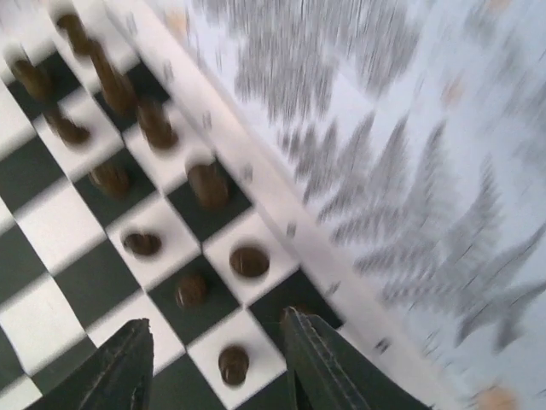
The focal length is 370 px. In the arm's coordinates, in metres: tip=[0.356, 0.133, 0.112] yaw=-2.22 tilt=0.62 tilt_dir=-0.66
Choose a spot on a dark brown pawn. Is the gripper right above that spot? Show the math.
Dark brown pawn: pixel (234, 362)
Going straight down, the gripper lands at: (227, 306)
Offset right in the image ≈ 0.004 m
Offset up in the image ≈ -0.026 m
Image right, in the arm's axes = (cos(yaw), sin(yaw)) = (cos(-2.22), sin(-2.22)) = (-0.605, -0.797)
Image up, in the arm's axes = (-sin(yaw), cos(yaw)) = (0.797, -0.605)
Move = offset right × image right + offset up × image up = 0.004 × (-0.605, -0.797) + (-0.026) × (0.797, -0.605) = (-0.023, 0.013) m
Target = tip + move = (0.356, 0.133) + (-0.023, 0.013) = (0.333, 0.146) m
Length of the move = √((-0.023)² + 0.013²) = 0.026 m
Lined up (within 0.02 m)? 0.026 ≥ 0.02, so no
